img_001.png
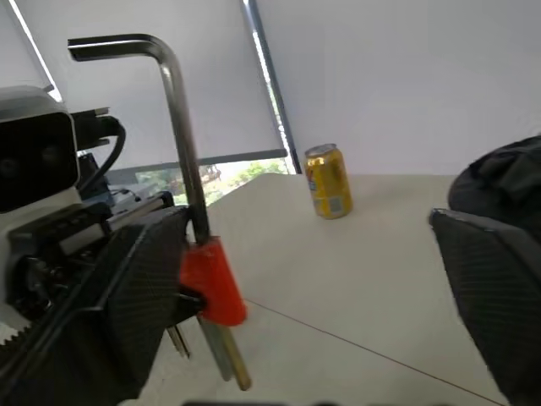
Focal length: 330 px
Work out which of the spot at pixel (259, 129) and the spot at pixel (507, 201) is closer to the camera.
spot at pixel (507, 201)
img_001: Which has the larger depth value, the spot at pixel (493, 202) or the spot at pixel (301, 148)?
spot at pixel (301, 148)
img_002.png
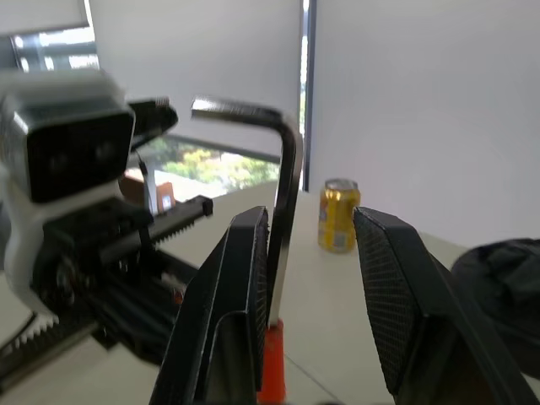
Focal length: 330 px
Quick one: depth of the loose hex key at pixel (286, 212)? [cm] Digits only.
8.9
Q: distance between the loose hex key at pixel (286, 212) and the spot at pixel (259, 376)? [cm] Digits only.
4.0
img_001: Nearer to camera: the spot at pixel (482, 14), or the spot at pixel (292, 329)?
spot at pixel (292, 329)
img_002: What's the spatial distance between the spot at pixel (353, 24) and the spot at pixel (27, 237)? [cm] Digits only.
82.4
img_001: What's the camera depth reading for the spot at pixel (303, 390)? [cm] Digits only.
27.4
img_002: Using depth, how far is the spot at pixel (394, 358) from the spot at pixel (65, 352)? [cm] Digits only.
12.3
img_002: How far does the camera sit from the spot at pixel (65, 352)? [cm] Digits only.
12.7
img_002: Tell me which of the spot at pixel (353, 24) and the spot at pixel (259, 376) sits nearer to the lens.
spot at pixel (259, 376)
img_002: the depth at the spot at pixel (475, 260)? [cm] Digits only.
42.7
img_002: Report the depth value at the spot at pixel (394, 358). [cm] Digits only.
6.8
